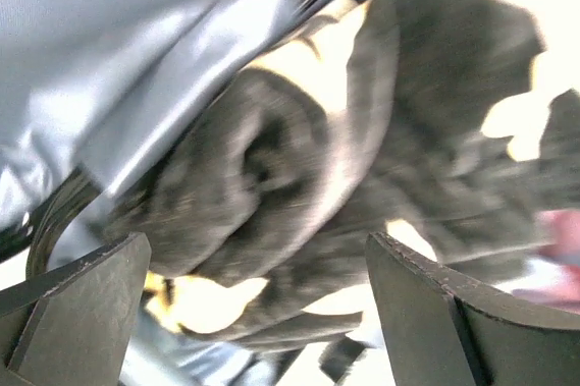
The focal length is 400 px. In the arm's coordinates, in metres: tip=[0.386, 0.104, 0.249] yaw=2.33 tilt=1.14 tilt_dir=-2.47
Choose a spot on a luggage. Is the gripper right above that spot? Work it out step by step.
Luggage: pixel (94, 48)
Where the gripper would land: (228, 264)
Error right in the picture ≈ -0.089 m
Error up in the picture ≈ 0.129 m
Picture right, in the arm's axes = (cos(yaw), sin(yaw)) = (cos(2.33), sin(2.33)) = (-0.688, 0.725)
Picture up, in the arm's axes = (-sin(yaw), cos(yaw)) = (-0.725, -0.688)
Move = error right × picture right + error up × picture up = -0.089 × (-0.688, 0.725) + 0.129 × (-0.725, -0.688) = (-0.032, -0.153) m
New position = tip + move = (0.386, 0.104) + (-0.032, -0.153) = (0.354, -0.049) m
Distance to move = √((-0.032)² + (-0.153)²) = 0.156 m
Lined up (within 0.02 m)? 0.156 ≥ 0.02, so no
